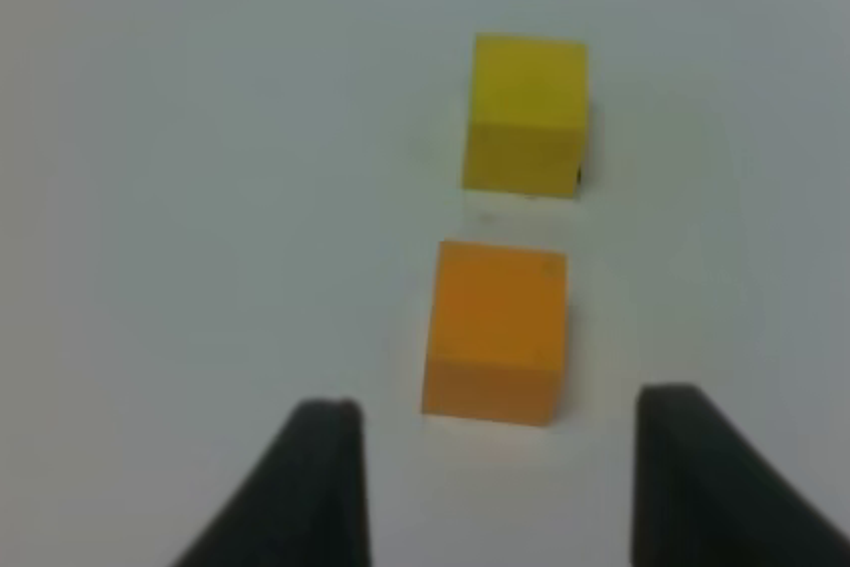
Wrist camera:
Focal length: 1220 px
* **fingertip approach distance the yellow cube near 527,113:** 27 centimeters
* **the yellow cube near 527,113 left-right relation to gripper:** right
